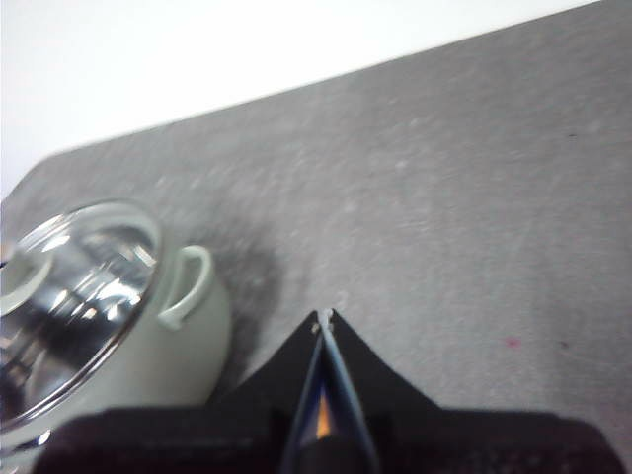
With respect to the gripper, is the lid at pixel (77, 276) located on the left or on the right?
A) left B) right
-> A
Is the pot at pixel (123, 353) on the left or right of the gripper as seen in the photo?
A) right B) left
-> B
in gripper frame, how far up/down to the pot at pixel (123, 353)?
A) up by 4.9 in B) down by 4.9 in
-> B
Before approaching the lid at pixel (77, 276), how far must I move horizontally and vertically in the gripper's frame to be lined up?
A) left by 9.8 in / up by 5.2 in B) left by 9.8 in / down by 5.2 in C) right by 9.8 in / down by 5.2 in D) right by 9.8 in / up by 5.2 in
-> B
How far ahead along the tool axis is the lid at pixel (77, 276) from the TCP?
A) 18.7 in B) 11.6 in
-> B
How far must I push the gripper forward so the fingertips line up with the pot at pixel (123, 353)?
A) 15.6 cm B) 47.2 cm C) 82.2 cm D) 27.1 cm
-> A
